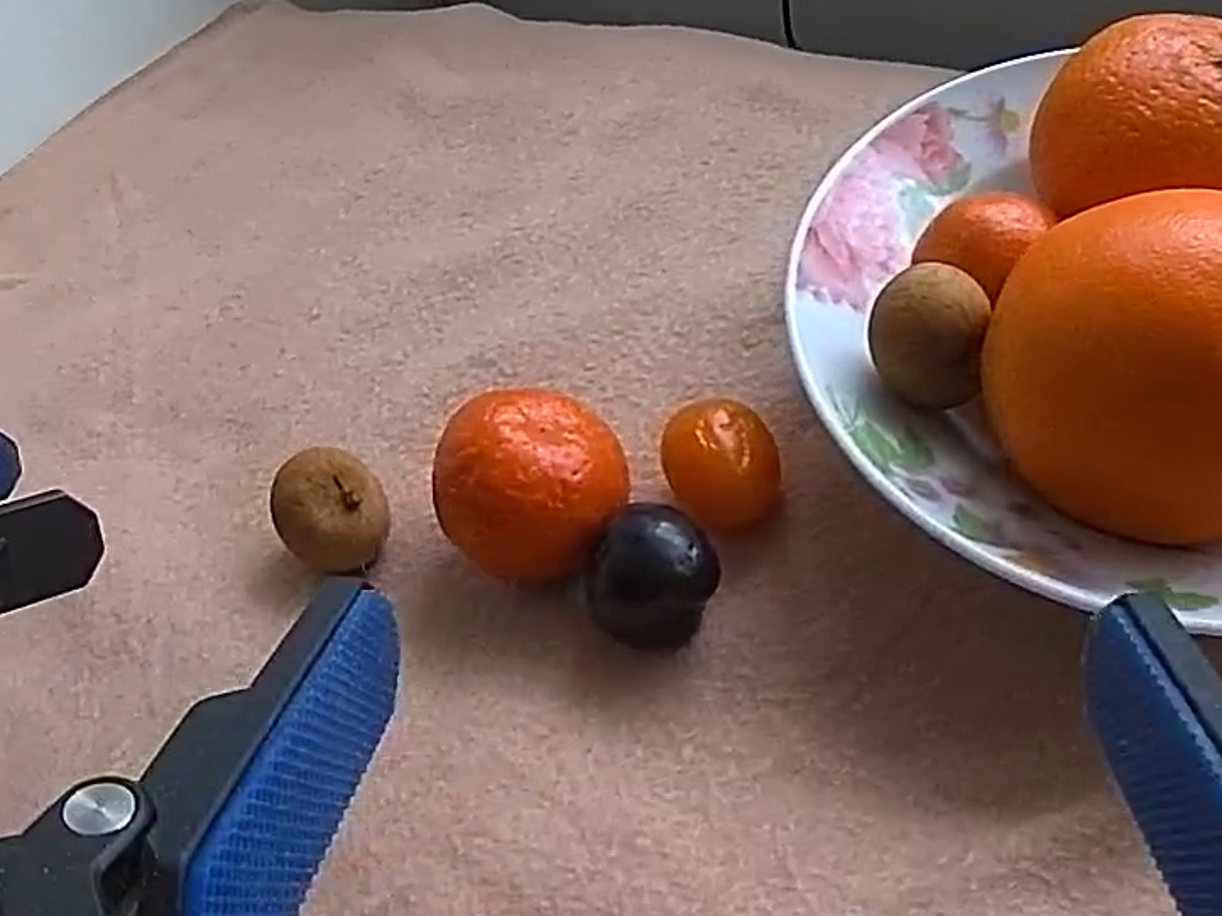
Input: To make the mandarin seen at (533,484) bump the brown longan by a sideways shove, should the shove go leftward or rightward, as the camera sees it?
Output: leftward
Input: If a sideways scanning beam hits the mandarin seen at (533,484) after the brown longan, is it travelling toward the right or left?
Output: right
